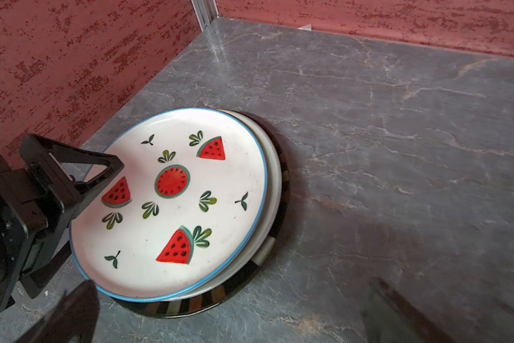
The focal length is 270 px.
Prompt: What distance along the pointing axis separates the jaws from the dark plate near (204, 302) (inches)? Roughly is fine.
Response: Approximately 3 in.

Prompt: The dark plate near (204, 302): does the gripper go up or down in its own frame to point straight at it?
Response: For pointing at the dark plate near (204, 302), the required vertical shift in the end effector's frame is down.

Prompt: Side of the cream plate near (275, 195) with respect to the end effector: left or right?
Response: Right!

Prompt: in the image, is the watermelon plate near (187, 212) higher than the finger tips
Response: Yep.

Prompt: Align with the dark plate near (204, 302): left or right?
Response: From what I can see, left.

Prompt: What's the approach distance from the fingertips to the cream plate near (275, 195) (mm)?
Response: I'd say 140 mm.

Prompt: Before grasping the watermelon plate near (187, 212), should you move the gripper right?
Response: Nope

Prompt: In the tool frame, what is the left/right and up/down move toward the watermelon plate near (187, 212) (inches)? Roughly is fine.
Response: The gripper should go 1 in to the left and 4 in down.

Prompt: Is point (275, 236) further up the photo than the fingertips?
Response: Yep.

